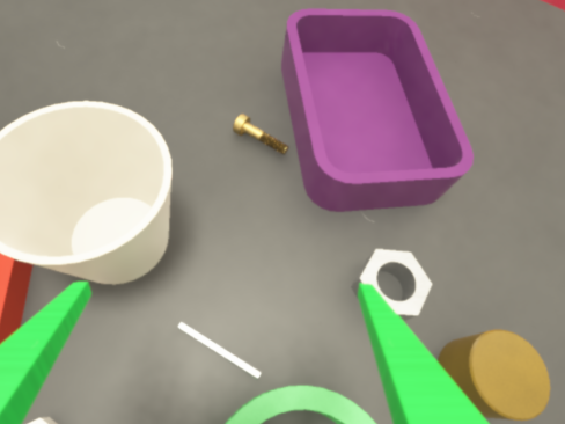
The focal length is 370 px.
(1) For the bolt at <257, 134> and the cup at <80, 191>, how much farther from the camera is the first?
Solution: 4.7 cm
(2) Distance from camera to the cylinder at <498, 374>: does it exceed 9.6 cm? Yes or no?
Solution: yes
(3) Give me the depth of the tray at <369, 111>.
Solution: 30.2 cm
(4) Identify whichever of pixel <76, 183> and pixel <174, 12> lies farther from the camera.
Solution: pixel <174, 12>
(5) How far away from the viewer does the nut at <403, 273> sit?
Solution: 23.4 cm
(6) Pixel <358, 245> is less than 12 cm from camera, true? Yes or no?
Solution: no
